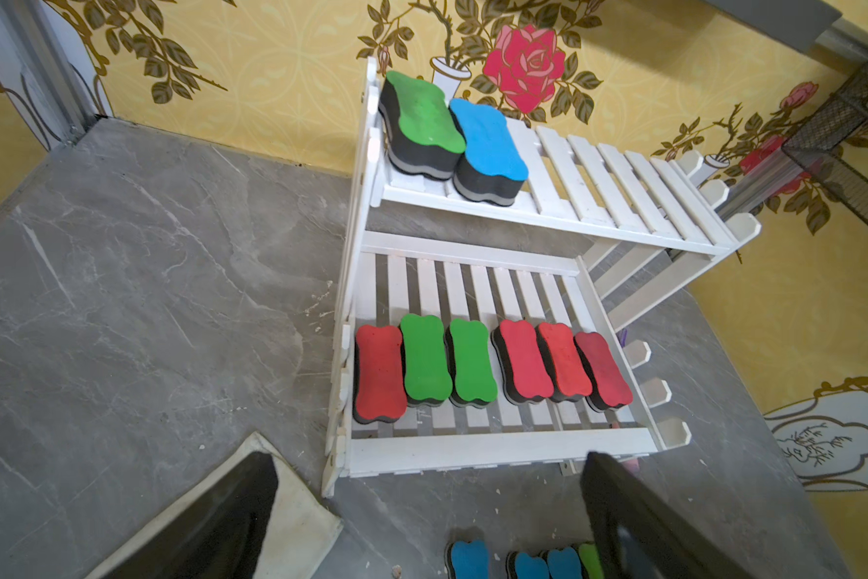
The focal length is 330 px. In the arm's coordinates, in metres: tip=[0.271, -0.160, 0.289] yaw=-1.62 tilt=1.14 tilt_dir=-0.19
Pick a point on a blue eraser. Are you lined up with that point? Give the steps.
Blue eraser: at (493, 140)
Going straight down, the gripper lands at: (339, 526)
Offset right in the image ≈ 0.039 m
Offset up in the image ≈ 0.162 m
Image right, in the arm's axes = (cos(yaw), sin(yaw)) = (cos(-1.62), sin(-1.62)) = (-0.049, -0.999)
Image up, in the arm's axes = (-sin(yaw), cos(yaw)) = (0.999, -0.049)
Move = offset right × image right + offset up × image up = 0.039 × (-0.049, -0.999) + 0.162 × (0.999, -0.049) = (0.160, -0.047) m
Goal = tip + move = (0.271, -0.160) + (0.160, -0.047) = (0.431, -0.207) m
Length of the move = √(0.160² + (-0.047)²) = 0.167 m
Lined up (within 0.02 m)? 0.167 ≥ 0.02, so no
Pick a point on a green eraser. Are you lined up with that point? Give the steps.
Green eraser: at (422, 114)
Going straight down, the gripper lands at: (339, 526)
Offset right in the image ≈ -0.005 m, ignoring height (the point only appears right of the landing spot because of the viewpoint)
Offset up in the image ≈ 0.160 m
Image right, in the arm's axes = (cos(yaw), sin(yaw)) = (cos(-1.62), sin(-1.62)) = (-0.049, -0.999)
Image up, in the arm's axes = (-sin(yaw), cos(yaw)) = (0.999, -0.049)
Move = offset right × image right + offset up × image up = -0.005 × (-0.049, -0.999) + 0.160 × (0.999, -0.049) = (0.160, -0.003) m
Goal = tip + move = (0.271, -0.160) + (0.160, -0.003) = (0.431, -0.163) m
Length of the move = √(0.160² + (-0.003)²) = 0.160 m
Lined up (within 0.02 m)? 0.160 ≥ 0.02, so no
